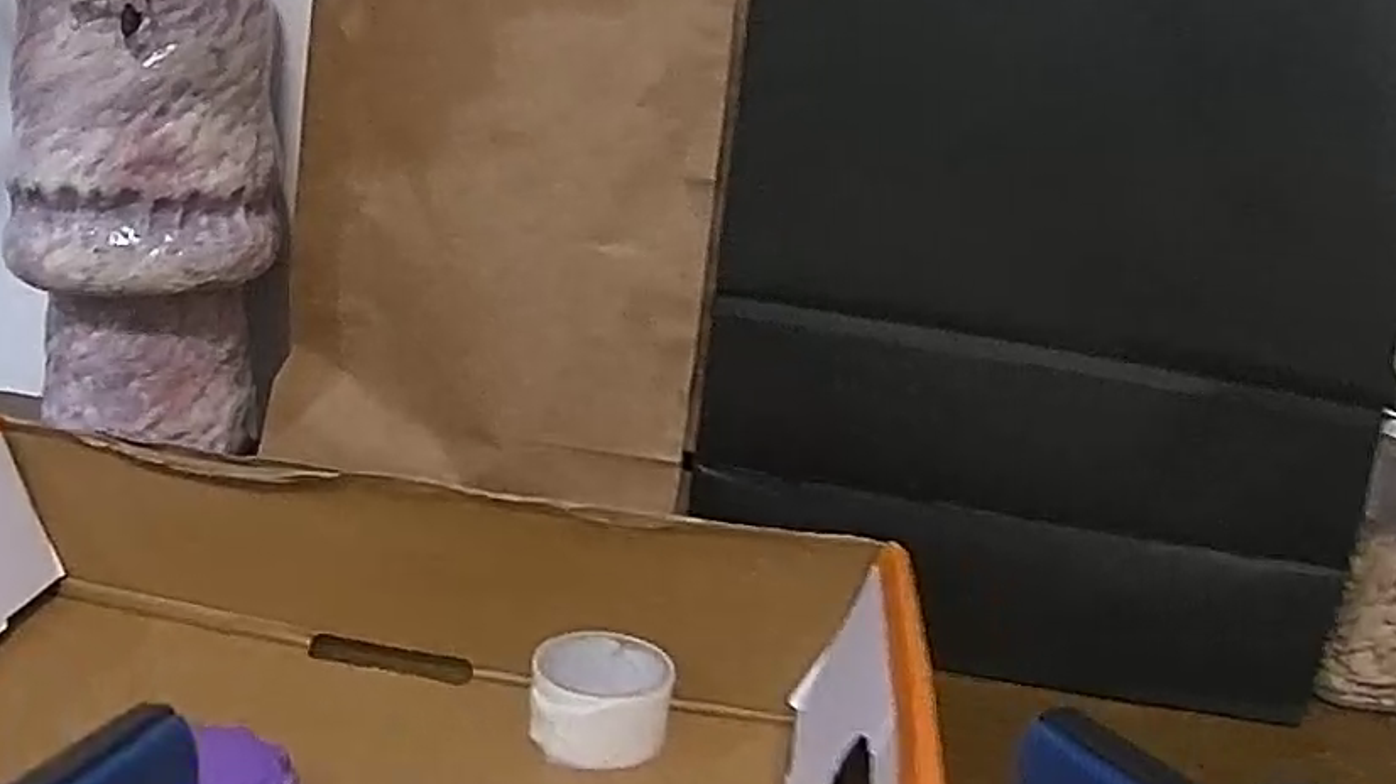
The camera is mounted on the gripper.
Q1. The white tape roll @ (x=604, y=691) — how wide is it in reality?
A1. I'd estimate 0.043 m.

Q2. How far apart, point to point, are the purple toothed cap @ (x=247, y=783) and the white tape roll @ (x=604, y=691)?
A2. It's about 0.116 m.

Q3. If you measured from the camera, would the purple toothed cap or the white tape roll @ (x=604, y=691) be closer?
A3. The purple toothed cap is the nearer one.

